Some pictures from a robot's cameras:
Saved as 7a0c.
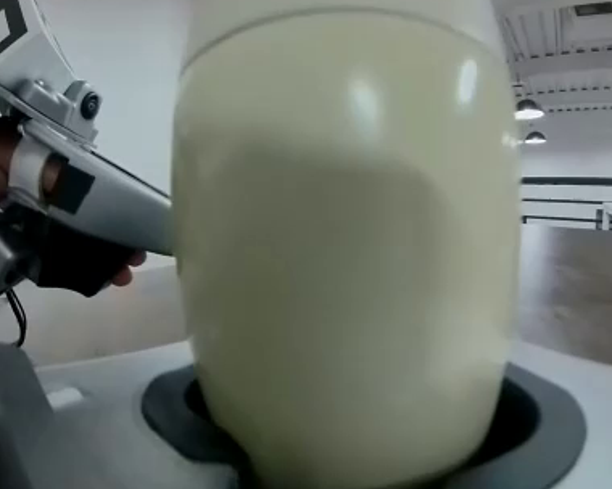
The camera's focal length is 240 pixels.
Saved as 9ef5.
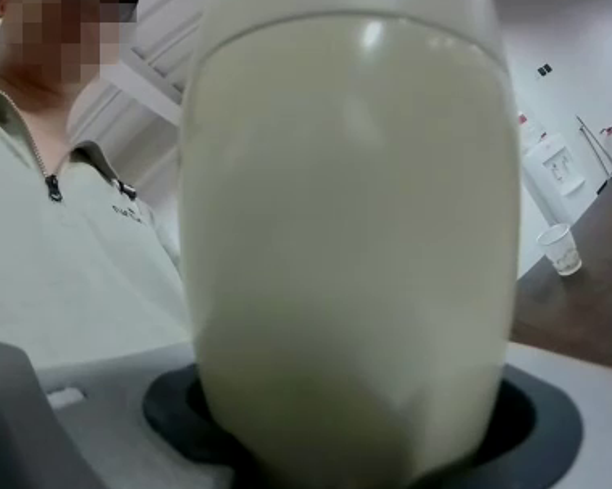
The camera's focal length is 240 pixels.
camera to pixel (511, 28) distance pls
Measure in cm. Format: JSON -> {"estimate_cm": 122.8}
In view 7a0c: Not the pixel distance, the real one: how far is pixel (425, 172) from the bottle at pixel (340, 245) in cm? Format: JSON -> {"estimate_cm": 2.4}
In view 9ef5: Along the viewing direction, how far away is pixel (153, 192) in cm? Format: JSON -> {"estimate_cm": 202.4}
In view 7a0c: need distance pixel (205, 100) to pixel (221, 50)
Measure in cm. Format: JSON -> {"estimate_cm": 1.5}
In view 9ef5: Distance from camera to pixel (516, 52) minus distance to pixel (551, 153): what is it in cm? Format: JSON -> {"estimate_cm": 19.5}
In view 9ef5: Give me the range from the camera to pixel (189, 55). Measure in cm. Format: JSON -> {"estimate_cm": 154.3}
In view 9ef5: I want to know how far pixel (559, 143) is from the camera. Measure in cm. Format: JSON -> {"estimate_cm": 101.9}
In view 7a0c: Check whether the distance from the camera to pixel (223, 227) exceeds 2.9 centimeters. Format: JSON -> {"estimate": true}
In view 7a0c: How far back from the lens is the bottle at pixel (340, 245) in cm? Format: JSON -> {"estimate_cm": 4.9}
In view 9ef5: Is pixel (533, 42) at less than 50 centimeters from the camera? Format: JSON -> {"estimate": false}
